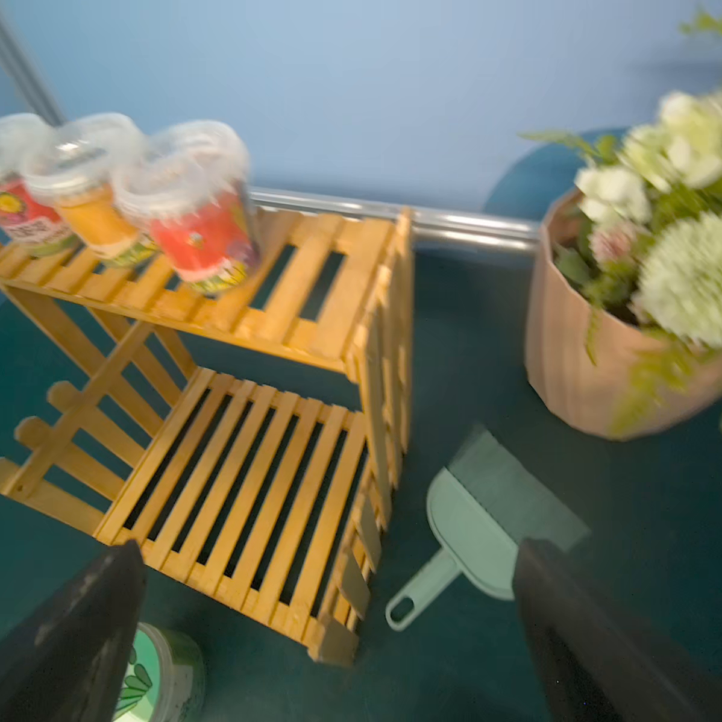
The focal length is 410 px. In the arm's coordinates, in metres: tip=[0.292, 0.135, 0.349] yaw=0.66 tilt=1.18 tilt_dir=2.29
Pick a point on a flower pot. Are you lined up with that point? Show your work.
Flower pot: at (582, 390)
Spot straight below the gripper: (385, 677)
Gap right in the image: about 0.207 m
Gap up in the image: about 0.195 m
Image right, in the arm's axes = (cos(yaw), sin(yaw)) = (cos(0.66), sin(0.66)) = (0.790, 0.613)
Image up, in the arm's axes = (-sin(yaw), cos(yaw)) = (-0.613, 0.790)
Move = gap right * image right + gap up * image up = 0.207 * (0.790, 0.613) + 0.195 * (-0.613, 0.790) = (0.044, 0.281) m
Goal = tip + move = (0.292, 0.135) + (0.044, 0.281) = (0.336, 0.416) m
Length of the move = sqrt(0.044^2 + 0.281^2) = 0.284 m
Lined up (within 0.02 m)? 0.284 >= 0.02, so no
